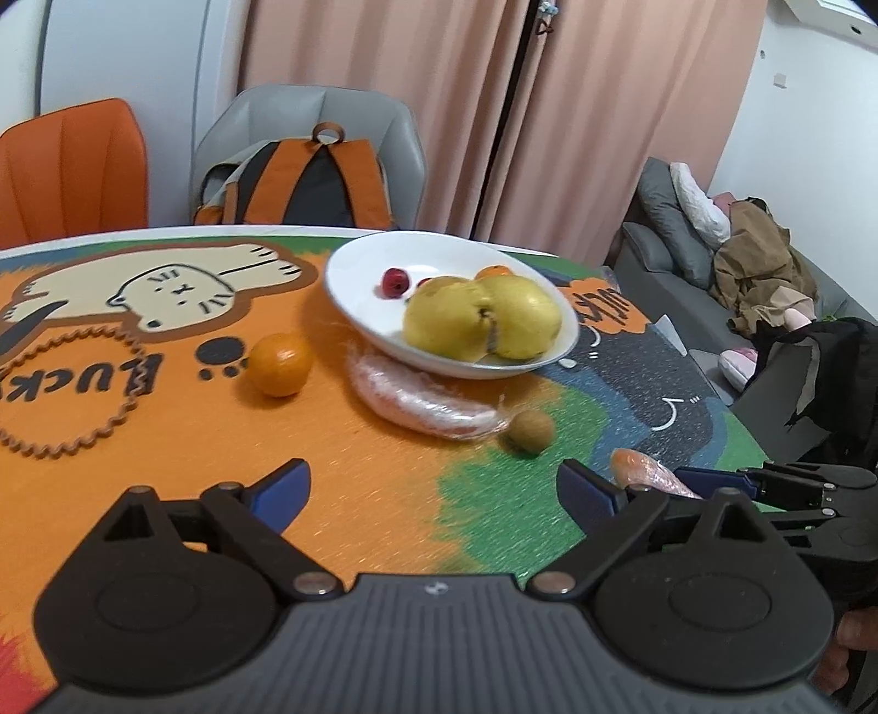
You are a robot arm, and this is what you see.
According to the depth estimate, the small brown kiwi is twenty-four centimetres from the camera.
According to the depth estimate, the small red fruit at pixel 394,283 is thirty-four centimetres from the camera.
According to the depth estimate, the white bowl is thirty-four centimetres from the camera.
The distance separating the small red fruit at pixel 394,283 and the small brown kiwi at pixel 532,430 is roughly seventeen centimetres.
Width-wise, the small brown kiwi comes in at three centimetres.
